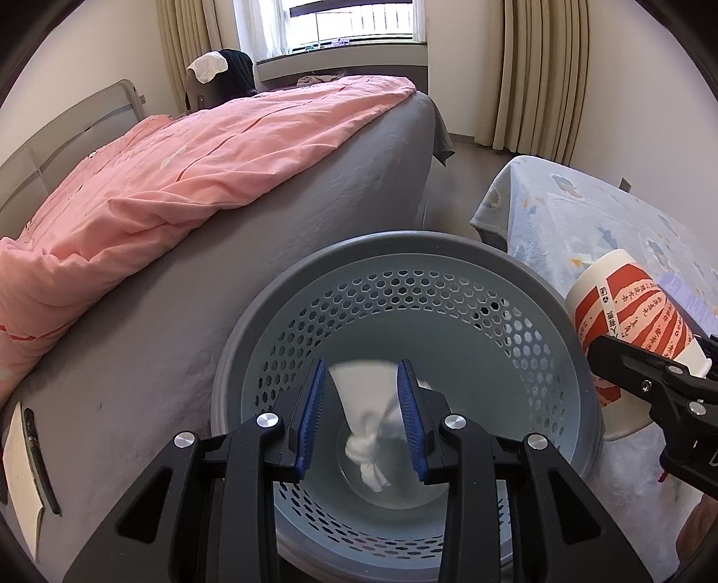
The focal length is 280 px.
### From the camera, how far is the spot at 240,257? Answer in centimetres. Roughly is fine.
around 23 centimetres

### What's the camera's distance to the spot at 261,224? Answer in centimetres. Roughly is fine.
around 25 centimetres

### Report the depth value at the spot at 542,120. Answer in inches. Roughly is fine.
around 47 inches

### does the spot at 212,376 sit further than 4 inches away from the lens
yes

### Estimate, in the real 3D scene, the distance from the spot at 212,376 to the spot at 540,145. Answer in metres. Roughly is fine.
around 2.11 metres

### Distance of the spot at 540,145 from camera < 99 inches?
yes

